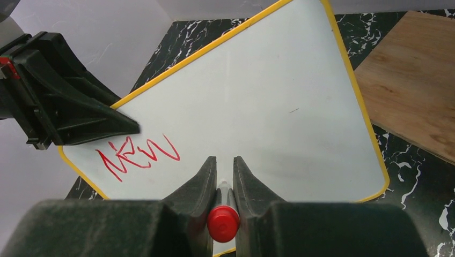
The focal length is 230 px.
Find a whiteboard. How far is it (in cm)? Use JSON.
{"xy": [258, 101], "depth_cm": 24.6}
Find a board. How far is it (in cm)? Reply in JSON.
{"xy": [405, 74], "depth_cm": 37.0}
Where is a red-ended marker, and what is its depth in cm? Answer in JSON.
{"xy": [223, 219], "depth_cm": 8.2}
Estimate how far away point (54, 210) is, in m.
0.03
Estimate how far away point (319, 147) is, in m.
0.27
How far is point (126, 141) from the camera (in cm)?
27.4
